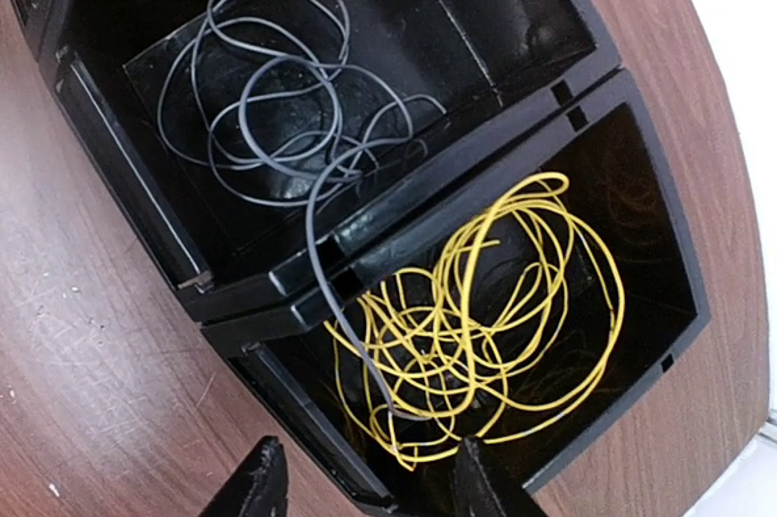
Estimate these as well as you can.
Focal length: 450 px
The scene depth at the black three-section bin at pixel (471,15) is 184 millimeters.
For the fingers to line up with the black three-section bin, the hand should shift 47 millimeters to the right.
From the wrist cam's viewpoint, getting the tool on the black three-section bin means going up.
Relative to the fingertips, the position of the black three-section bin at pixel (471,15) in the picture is higher.
